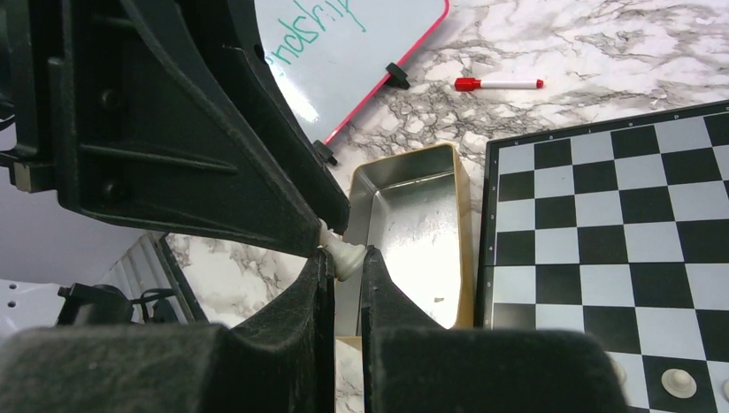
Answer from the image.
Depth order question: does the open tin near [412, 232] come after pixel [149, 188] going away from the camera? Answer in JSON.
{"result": true}
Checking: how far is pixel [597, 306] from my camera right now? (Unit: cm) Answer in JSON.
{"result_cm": 26.9}
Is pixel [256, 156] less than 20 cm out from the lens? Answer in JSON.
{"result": true}
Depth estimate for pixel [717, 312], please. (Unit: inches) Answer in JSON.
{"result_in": 9.3}
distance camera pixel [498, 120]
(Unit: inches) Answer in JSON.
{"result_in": 16.8}
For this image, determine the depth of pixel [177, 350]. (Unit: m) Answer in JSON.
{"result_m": 0.032}
